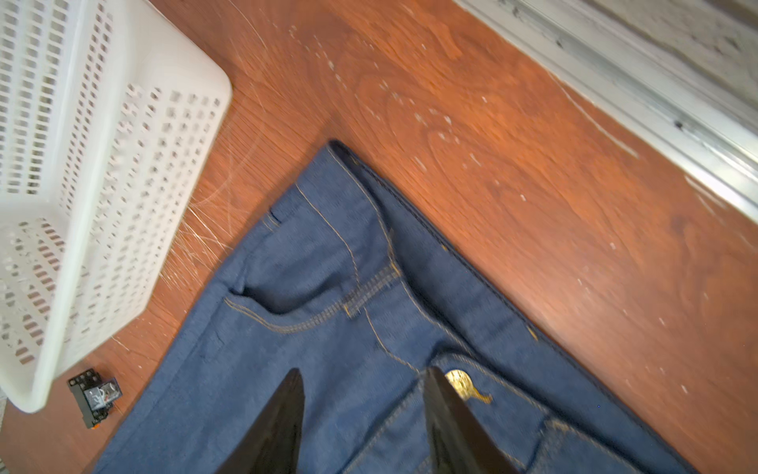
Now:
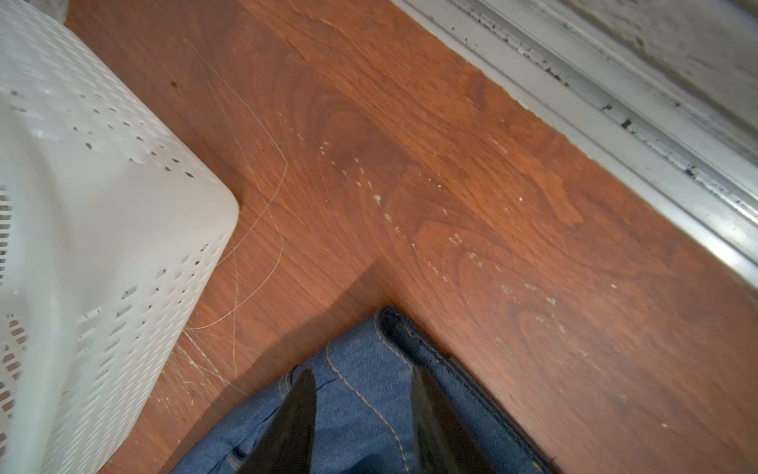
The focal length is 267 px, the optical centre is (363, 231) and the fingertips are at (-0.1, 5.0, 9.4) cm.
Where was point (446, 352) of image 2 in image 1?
[382, 176]
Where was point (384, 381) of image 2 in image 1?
[337, 196]
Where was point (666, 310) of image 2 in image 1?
[516, 109]
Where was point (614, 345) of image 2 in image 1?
[488, 143]
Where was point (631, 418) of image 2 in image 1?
[502, 198]
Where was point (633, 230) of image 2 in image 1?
[492, 55]
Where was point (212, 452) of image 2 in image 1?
[213, 296]
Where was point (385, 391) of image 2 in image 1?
[338, 207]
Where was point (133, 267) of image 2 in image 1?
[157, 68]
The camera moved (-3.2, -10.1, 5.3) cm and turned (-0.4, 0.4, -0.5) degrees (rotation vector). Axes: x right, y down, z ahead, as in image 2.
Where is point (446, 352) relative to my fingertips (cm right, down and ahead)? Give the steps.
Same point in image 1: (382, 176)
Lens distortion: small
With the camera's turn undone = (382, 176) rotated by (0.4, -0.4, 0.5) degrees = (381, 174)
Parallax in y = 174 − 352 = -178 px
Pixels from centre = 174 − 231 = -57 px
Depth = (focal length × move down − pixels from centre × move ahead) ÷ parallax = (267 × (-10.1) − (-57) × 5.3) ÷ (-178) = (-2696.7 − (-302.1)) ÷ (-178) = -2394.6 ÷ (-178) = 13.5 cm
Right of the camera ≈ 4.2 cm
Down from the camera ≈ 5.8 cm
From the fingertips = (right, down, depth) − fingertips = (4.2, 5.8, 13.5) − (-0.1, 5.0, 9.4) = (4.3, 0.8, 4.1) cm
Is that point where the fingertips would close? no
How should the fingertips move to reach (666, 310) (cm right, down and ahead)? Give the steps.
Same point in image 1: (516, 109)
Lens distortion: small
With the camera's turn undone = (516, 109) rotated by (0.4, -0.4, 0.5) degrees = (515, 109)
Parallax in y = 109 − 310 = -201 px
Pixels from centre = 109 − 231 = -122 px
Depth = (focal length × move down − pixels from centre × move ahead) ÷ parallax = (267 × (-10.1) − (-122) × 5.3) ÷ (-201) = (-2696.7 − (-646.6)) ÷ (-201) = -2050.1 ÷ (-201) = 10.2 cm
Right of the camera = (x − centre x) × depth ÷ focal length = (666 − 363) × 10.2 ÷ 267 = 11.6 cm
Down from the camera = (y − centre y) × depth ÷ focal length = (310 − 231) × 10.2 ÷ 267 = 3.0 cm
From the fingertips = (right, down, depth) − fingertips = (11.6, 3.0, 10.2) − (-0.1, 5.0, 9.4) = (11.7, -2.0, 0.8) cm
Is that point where the fingertips would close? no
